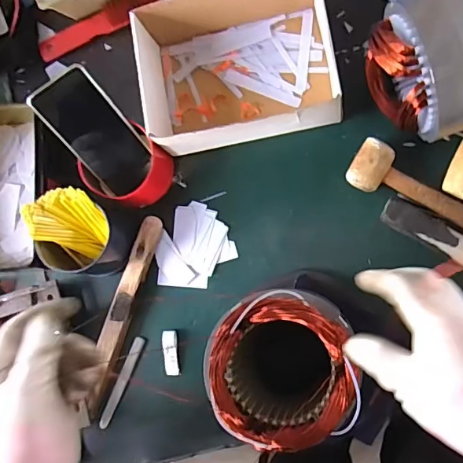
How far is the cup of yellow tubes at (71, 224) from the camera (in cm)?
58.6
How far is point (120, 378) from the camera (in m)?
0.612
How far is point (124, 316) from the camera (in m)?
0.601
